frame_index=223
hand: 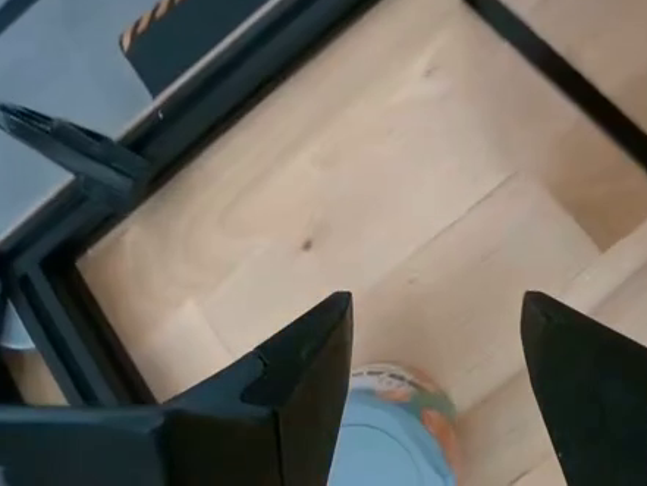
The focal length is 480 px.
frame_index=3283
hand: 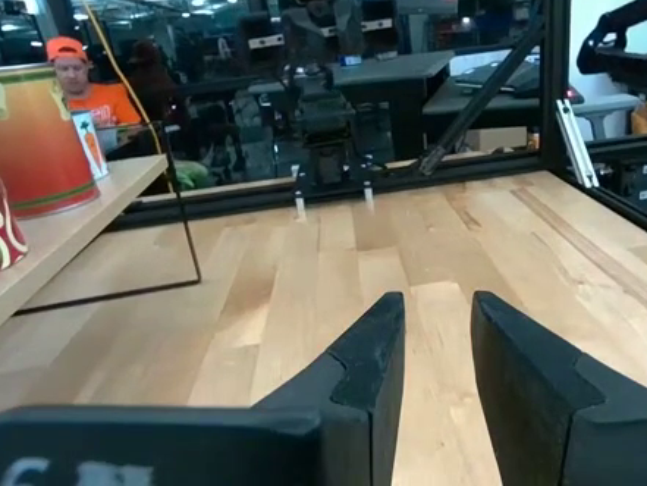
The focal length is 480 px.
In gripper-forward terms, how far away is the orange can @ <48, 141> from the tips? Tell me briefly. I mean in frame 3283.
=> Close to 22.6 centimeters.
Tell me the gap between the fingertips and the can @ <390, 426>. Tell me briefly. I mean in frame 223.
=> 4.2 centimeters from the fingertips.
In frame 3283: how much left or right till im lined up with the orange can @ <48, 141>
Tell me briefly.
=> Looks like 24.7 centimeters to the left.
